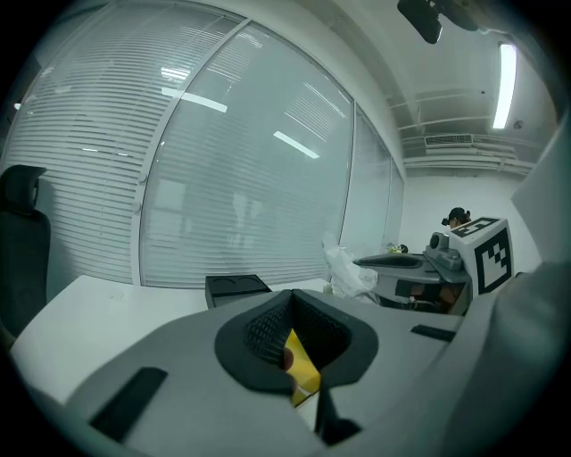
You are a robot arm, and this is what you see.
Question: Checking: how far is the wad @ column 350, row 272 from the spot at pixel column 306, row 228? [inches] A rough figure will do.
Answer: roughly 24 in

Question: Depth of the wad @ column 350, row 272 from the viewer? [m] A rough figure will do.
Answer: roughly 0.13 m

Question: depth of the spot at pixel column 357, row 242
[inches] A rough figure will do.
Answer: roughly 43 in

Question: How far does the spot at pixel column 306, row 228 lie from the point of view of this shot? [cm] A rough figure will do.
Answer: roughly 73 cm

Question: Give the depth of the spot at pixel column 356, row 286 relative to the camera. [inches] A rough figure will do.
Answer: roughly 5 in

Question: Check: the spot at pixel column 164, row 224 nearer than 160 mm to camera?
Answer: no

